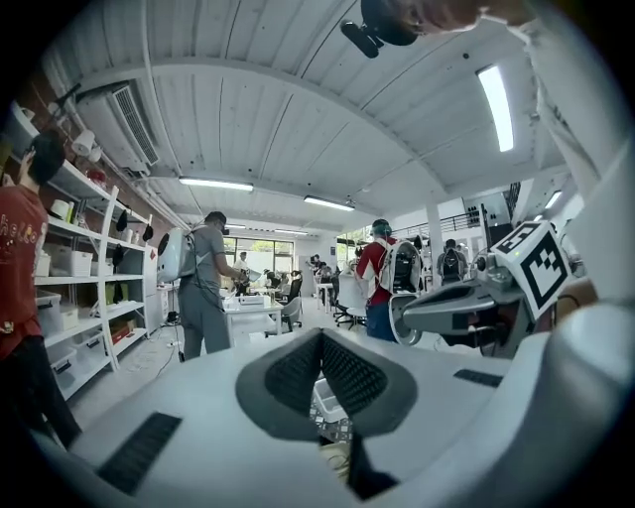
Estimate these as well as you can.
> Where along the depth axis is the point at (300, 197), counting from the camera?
292cm
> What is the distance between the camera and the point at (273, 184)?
265cm
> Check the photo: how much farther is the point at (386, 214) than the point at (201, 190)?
140cm
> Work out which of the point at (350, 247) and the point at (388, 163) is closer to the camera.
the point at (388, 163)
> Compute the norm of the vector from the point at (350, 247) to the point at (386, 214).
161cm
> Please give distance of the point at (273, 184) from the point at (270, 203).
101cm
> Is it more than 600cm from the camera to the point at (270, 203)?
no
